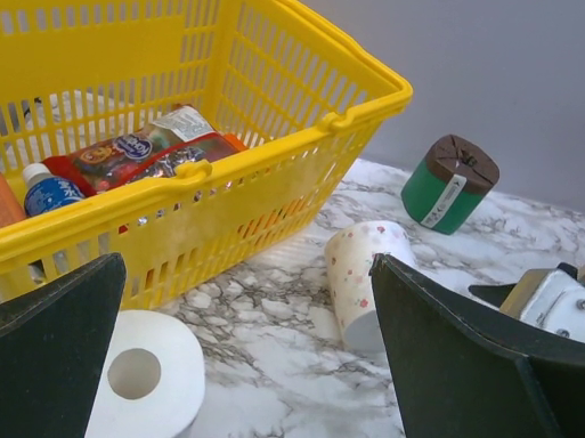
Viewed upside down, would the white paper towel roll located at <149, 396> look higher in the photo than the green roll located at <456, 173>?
Yes
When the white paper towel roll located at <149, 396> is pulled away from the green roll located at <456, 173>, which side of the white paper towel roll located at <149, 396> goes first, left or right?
Left
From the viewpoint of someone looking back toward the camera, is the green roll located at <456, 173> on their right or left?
Left
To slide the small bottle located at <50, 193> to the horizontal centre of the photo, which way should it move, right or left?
Right
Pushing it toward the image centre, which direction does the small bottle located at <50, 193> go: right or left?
Right
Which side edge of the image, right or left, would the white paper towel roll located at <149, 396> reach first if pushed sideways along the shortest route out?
Left
